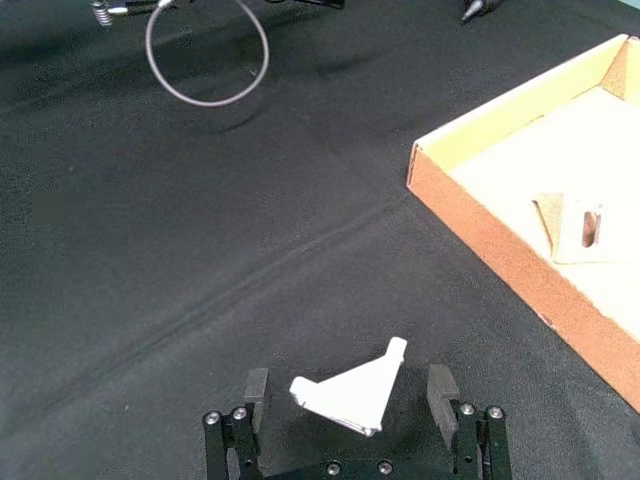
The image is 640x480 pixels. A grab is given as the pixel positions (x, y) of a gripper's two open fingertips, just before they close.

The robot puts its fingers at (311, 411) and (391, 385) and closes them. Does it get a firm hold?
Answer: No

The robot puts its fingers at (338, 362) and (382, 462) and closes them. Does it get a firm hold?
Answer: Yes

